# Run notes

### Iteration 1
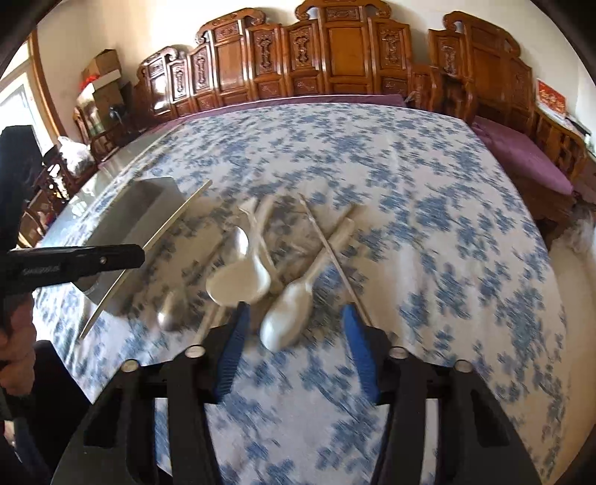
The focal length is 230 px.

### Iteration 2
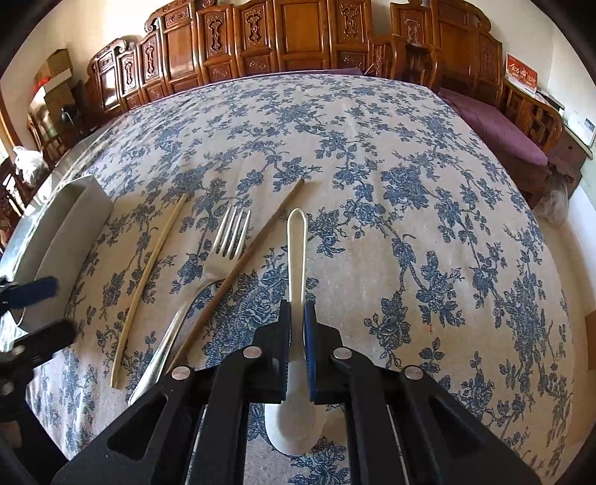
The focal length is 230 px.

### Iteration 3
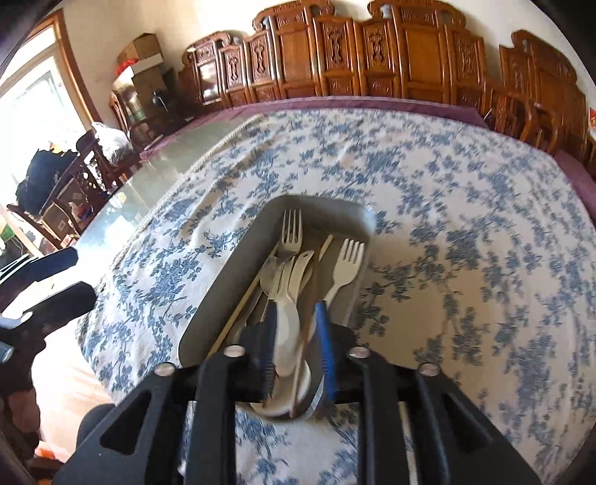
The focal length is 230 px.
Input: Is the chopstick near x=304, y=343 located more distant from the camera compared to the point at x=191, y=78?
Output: No
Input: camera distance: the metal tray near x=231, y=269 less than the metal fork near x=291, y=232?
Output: Yes
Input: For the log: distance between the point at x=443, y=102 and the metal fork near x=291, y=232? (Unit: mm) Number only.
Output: 1176
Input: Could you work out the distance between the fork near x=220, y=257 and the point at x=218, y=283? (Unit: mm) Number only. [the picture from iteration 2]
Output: 22
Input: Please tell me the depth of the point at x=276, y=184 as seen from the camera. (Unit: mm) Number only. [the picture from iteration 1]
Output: 318
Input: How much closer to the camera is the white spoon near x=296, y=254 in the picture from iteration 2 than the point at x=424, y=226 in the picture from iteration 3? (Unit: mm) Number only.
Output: 112
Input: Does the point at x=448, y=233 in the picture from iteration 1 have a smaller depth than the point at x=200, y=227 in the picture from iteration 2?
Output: No
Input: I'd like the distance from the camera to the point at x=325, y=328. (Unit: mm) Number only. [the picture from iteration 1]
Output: 182
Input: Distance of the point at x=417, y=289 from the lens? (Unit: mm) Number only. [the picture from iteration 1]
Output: 188
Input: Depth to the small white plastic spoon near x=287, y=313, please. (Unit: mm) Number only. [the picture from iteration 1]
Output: 178
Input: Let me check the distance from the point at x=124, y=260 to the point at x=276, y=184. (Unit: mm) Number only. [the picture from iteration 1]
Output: 230
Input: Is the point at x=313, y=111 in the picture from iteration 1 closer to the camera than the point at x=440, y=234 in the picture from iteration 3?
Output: No
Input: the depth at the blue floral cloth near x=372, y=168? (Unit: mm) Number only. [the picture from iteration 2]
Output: 214
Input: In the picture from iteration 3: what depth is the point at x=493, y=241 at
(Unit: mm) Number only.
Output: 214
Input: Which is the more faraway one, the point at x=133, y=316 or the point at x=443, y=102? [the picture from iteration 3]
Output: point at x=443, y=102
